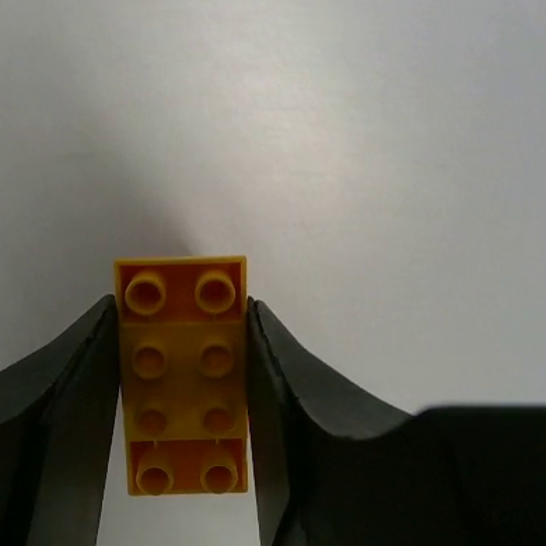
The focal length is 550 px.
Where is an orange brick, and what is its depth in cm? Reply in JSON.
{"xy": [181, 375], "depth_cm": 13.9}
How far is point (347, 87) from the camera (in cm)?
19.2
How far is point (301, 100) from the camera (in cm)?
19.2
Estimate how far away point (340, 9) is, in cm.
18.7
